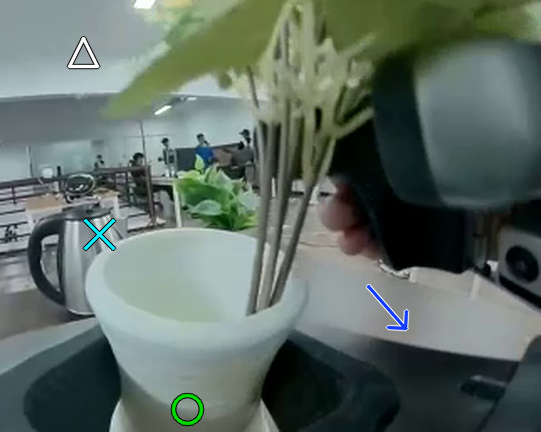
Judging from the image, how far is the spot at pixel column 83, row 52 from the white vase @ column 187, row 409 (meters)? 3.84
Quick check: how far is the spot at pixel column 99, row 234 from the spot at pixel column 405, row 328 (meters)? 0.55
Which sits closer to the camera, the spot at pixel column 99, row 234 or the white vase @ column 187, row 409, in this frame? white vase @ column 187, row 409
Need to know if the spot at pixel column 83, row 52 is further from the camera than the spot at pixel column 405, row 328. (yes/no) yes
